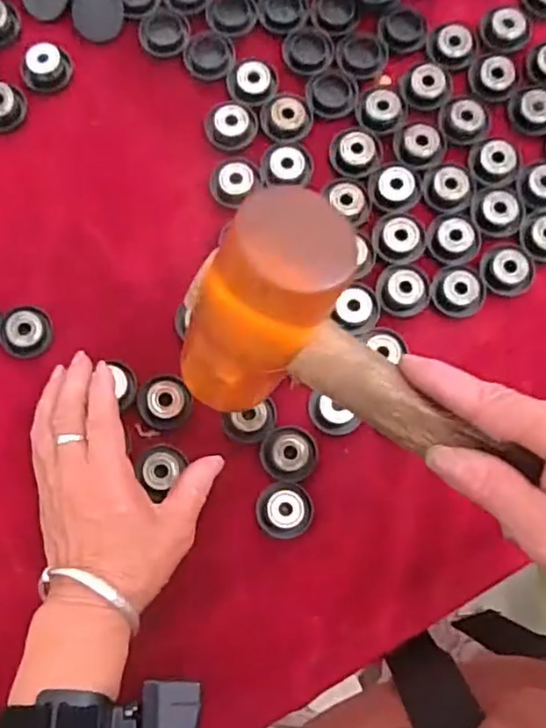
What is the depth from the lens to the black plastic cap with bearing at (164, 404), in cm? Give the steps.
Edges: (135, 403), (192, 403)
True size across the view ≈ 3.4 cm
Apparent size = 192 − 135 = 57 px
Focal length ≈ 640 px
Depth = focal length × true size ÷ apparent size = 640 × 3.4 ÷ 57 = 38.2 cm
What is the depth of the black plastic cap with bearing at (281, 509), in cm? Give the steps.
Edges: (255, 512), (313, 512)
True size across the view ≈ 3.4 cm
Apparent size = 313 − 255 = 58 px
Depth = focal length × true size ÷ apparent size = 640 × 3.4 ÷ 58 = 37.5 cm
